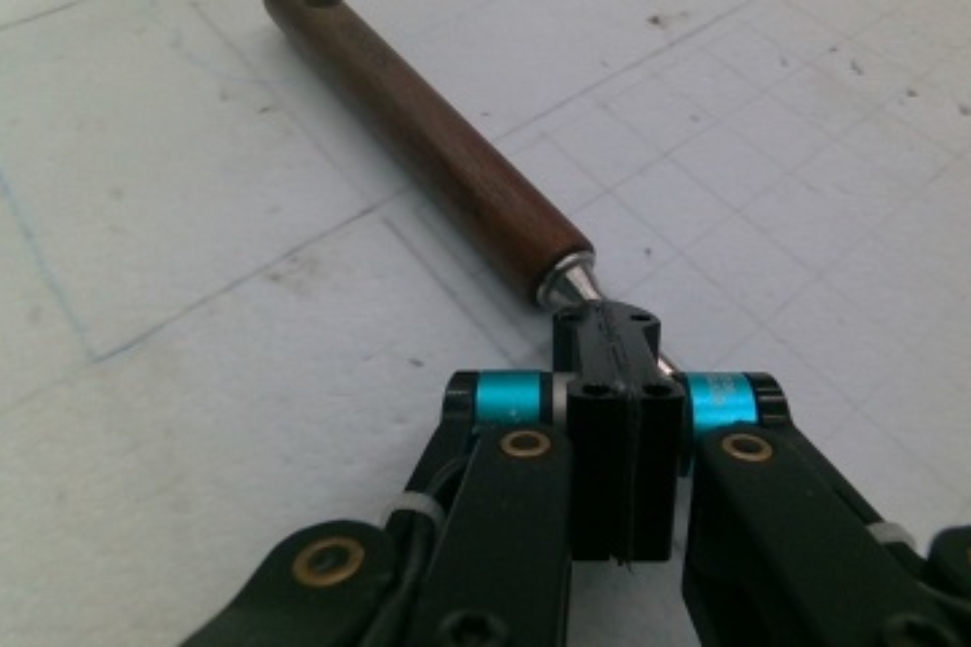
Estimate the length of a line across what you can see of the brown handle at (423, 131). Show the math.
Physical span ≈ 1.5 cm
Opposite edges: (400, 155), (449, 105)
Span in pixels = √((449 - 400)² + (155 - 105)²) = 70 px
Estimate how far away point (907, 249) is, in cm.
13.4
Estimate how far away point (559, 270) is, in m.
0.100
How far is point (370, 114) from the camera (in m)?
0.134
